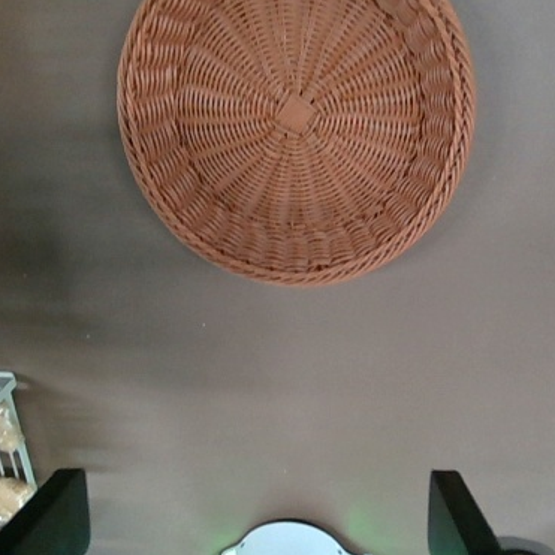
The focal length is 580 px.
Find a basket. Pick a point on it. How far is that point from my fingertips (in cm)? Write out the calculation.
Where the fingertips would meet: pixel (263, 479), depth ≈ 16.3 cm
Basket: pixel (296, 83), depth ≈ 49.7 cm
Forward = object depth - fingertip depth = 49.7 - 16.3 = 33.4 cm
Right of the fingertips ≈ 0.4 cm
Down from the fingertips ≈ -23.3 cm
Total distance = sqrt(forward^2 + right^2 + down^2) = sqrt(33.4^2 + 0.4^2 + (-23.3)^2) = 40.7 cm
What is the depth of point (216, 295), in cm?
60.3
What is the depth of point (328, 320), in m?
0.604
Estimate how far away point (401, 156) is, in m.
0.516
